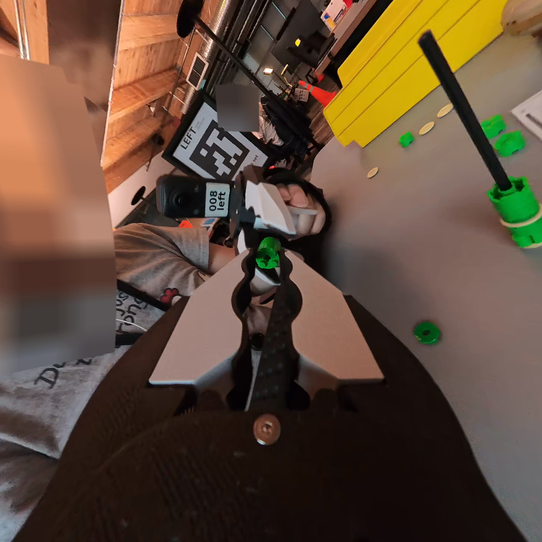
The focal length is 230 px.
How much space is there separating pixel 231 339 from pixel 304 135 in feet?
10.359

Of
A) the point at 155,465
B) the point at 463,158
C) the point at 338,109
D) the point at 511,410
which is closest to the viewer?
the point at 155,465

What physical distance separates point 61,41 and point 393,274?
3.944 metres

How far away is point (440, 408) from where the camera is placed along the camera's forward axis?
5.7 cm

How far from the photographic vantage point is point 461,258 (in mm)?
171

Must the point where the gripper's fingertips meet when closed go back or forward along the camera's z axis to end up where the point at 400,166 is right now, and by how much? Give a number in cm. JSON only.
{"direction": "forward", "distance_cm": 14.6}

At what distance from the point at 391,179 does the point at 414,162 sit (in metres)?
0.029

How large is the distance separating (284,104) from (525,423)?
349.6cm

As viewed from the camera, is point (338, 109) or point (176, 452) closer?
point (176, 452)

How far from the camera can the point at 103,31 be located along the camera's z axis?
2.365 meters

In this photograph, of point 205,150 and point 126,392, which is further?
point 205,150

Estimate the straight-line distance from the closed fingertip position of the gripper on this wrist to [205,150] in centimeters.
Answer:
76.1

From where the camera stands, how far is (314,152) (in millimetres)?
3187

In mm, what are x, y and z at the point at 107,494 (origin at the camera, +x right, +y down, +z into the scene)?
(-30, 41, 41)

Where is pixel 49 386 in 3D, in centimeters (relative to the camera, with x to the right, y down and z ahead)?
(-25.7, 13.4, 26.4)

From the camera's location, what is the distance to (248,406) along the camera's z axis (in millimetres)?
249

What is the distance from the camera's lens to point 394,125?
373 millimetres

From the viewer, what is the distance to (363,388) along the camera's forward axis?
0.062 m

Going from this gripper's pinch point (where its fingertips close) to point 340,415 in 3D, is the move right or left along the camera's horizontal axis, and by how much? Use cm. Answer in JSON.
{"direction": "right", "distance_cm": 1.8}

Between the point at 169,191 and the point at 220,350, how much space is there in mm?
217

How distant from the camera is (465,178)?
0.678 feet

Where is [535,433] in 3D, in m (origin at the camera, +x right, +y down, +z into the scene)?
(0.120, 0.074, 0.103)

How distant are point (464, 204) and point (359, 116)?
272mm

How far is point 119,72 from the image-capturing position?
4.113 m

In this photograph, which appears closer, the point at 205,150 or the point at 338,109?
the point at 338,109

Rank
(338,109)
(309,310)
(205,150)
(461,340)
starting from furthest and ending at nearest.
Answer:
(205,150)
(338,109)
(461,340)
(309,310)

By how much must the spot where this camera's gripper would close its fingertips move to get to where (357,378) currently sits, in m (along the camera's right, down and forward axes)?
(0.026, 0.044, -0.089)
